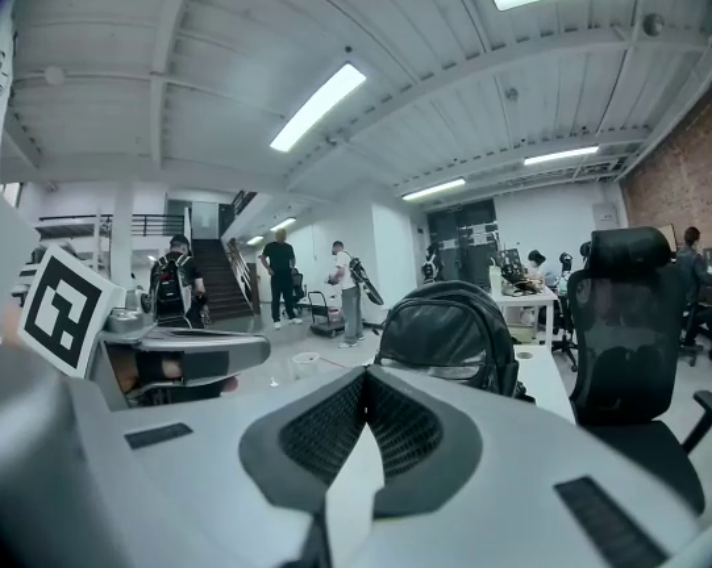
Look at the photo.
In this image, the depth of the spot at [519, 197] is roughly 128.2 in.
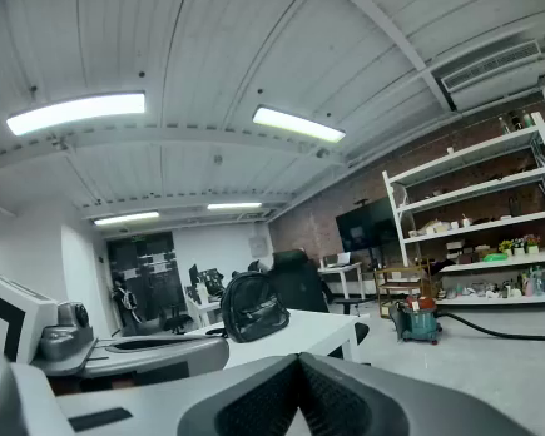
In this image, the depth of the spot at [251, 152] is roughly 121.7 in.
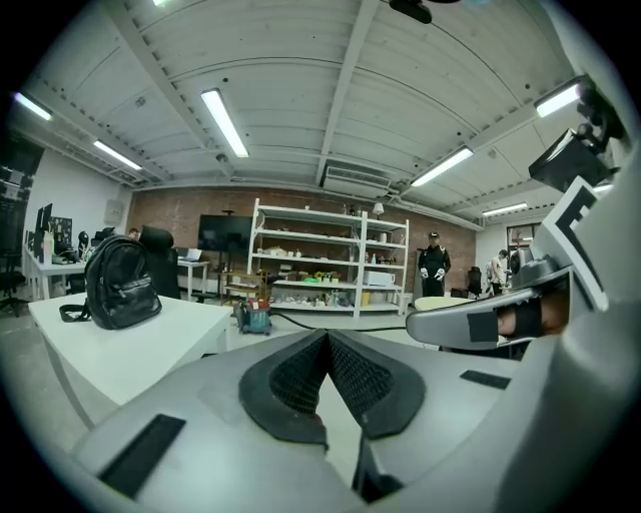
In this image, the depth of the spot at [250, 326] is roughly 67.4 in.
